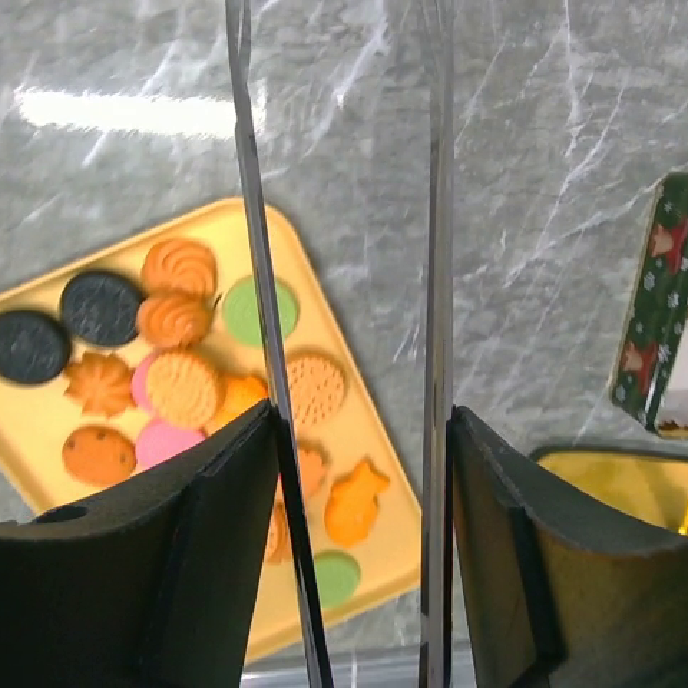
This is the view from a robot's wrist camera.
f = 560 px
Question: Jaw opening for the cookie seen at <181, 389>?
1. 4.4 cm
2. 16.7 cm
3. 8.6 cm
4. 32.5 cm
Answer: 1. 4.4 cm

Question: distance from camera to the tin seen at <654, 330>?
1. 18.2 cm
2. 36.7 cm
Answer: 2. 36.7 cm

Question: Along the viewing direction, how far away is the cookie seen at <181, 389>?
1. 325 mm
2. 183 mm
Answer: 1. 325 mm

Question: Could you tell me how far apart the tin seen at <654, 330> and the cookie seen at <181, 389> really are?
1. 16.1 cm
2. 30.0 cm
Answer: 2. 30.0 cm

